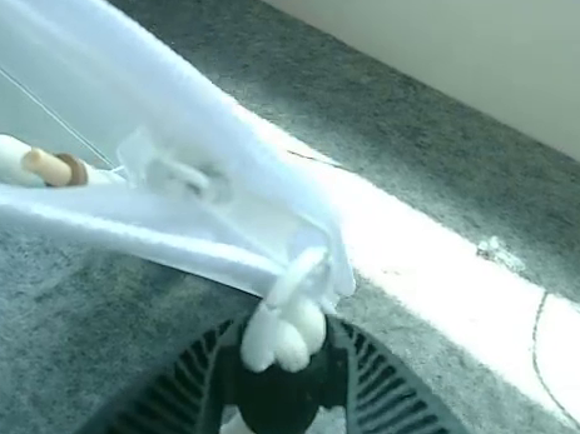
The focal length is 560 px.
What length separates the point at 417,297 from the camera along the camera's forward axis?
11.79 inches

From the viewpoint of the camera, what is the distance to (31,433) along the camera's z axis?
0.230 metres

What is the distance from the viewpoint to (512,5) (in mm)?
376

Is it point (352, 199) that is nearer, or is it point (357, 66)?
point (352, 199)

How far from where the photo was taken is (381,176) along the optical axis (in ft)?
1.195

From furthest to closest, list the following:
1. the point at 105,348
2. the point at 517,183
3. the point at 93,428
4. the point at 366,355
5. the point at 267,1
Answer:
the point at 267,1
the point at 517,183
the point at 105,348
the point at 366,355
the point at 93,428

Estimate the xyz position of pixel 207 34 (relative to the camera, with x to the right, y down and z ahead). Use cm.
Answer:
(-6.7, -14.8, 46.0)

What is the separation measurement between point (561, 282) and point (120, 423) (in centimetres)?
29.3

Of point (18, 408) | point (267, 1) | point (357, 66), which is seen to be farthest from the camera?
point (267, 1)

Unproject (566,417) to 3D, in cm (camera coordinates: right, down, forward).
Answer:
(12.9, 9.4, 26.0)

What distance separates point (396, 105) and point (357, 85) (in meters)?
0.035

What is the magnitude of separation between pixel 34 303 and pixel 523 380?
9.35 inches

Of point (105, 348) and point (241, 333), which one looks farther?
point (105, 348)

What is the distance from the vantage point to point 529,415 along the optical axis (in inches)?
10.18

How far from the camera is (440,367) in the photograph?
27.1 centimetres

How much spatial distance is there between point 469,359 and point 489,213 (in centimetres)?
11.1

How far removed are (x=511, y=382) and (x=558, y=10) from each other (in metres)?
0.239

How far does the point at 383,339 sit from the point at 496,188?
0.495 ft

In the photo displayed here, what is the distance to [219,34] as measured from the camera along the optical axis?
463mm

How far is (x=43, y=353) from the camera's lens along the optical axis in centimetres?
25.4

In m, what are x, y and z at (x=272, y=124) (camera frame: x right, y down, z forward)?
(-0.012, -0.064, 0.389)

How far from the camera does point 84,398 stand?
0.242 meters
